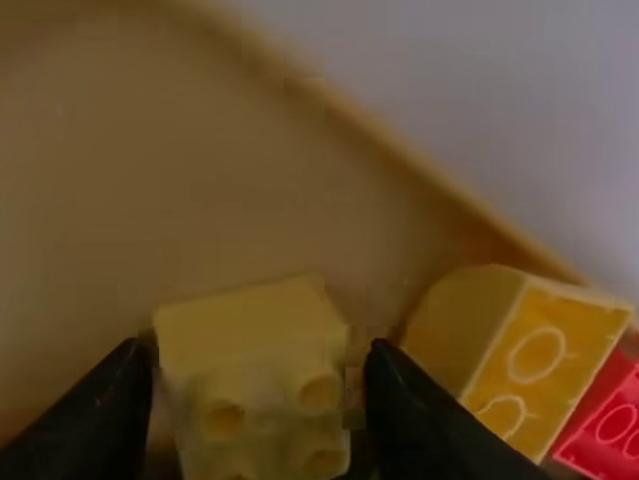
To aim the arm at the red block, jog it 9.6 centimetres right and 4.9 centimetres down.
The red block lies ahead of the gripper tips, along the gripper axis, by 2.2 centimetres.
